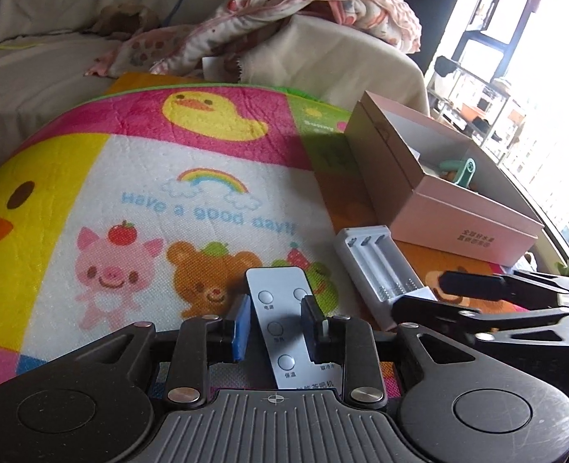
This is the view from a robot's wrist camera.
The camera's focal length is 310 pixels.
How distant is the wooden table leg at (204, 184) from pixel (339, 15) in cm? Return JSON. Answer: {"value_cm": null}
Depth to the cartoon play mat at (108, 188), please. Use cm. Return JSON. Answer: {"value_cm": 19.2}
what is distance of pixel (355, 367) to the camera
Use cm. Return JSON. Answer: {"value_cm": 7.3}
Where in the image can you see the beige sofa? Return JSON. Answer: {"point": [46, 60]}
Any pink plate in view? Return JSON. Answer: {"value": false}
